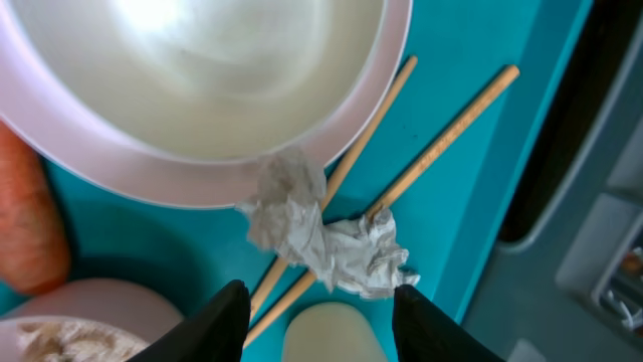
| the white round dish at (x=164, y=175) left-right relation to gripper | left |
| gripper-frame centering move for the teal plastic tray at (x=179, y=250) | 8 centimeters left, 5 centimeters down |
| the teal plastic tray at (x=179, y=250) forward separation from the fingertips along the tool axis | 8 centimeters |
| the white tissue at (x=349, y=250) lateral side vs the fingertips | right |
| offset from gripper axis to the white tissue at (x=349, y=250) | 2 centimeters right, 4 centimeters down |
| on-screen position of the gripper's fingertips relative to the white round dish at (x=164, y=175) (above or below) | below |
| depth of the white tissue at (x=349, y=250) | 18 centimeters |
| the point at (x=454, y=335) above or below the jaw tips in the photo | below |
